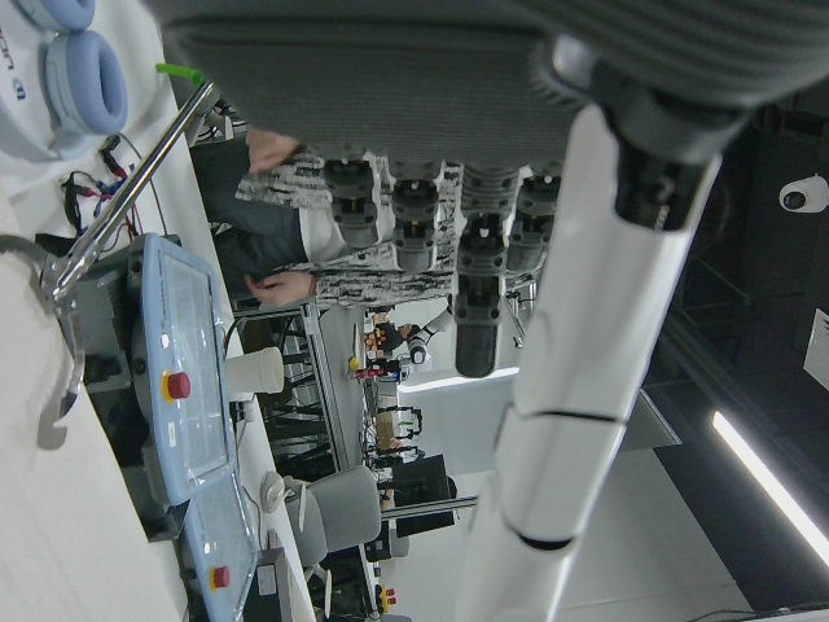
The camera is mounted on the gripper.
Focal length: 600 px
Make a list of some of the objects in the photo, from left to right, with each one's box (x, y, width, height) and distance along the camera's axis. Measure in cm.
blue white headphones: [0, 0, 128, 161]; 54.2 cm
metal rod stand: [41, 83, 173, 220]; 47.9 cm
white paper cup: [225, 347, 60, 47]; 104.4 cm

